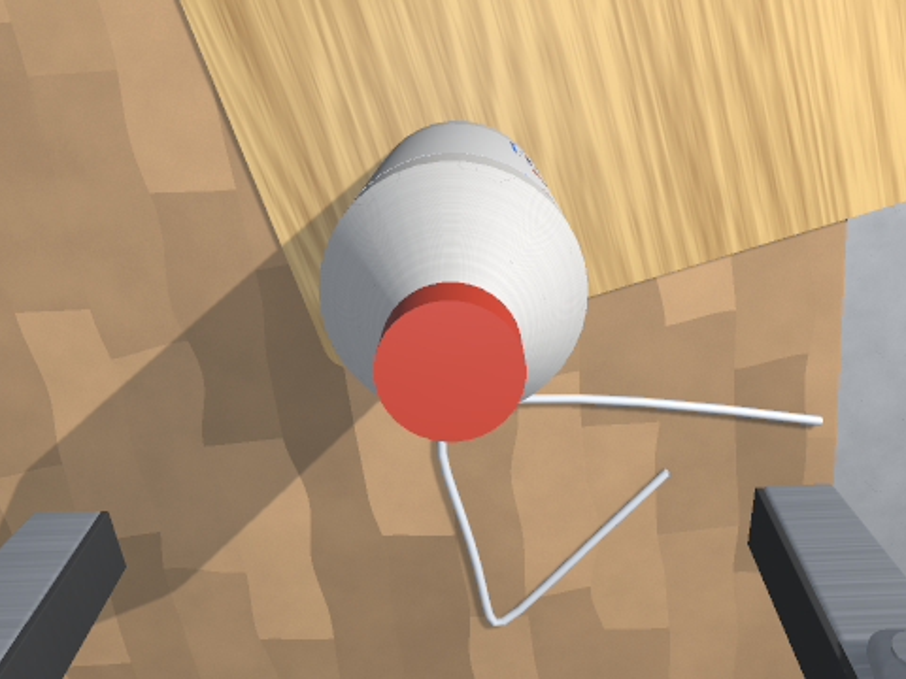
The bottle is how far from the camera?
17.7 centimeters

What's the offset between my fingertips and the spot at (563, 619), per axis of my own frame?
Right by 4.2 centimeters, then down by 22.7 centimeters, then forward by 20.0 centimeters

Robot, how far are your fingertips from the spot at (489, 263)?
8.2 centimeters

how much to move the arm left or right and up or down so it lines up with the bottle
Right by 0.2 centimeters, then up by 0.9 centimeters

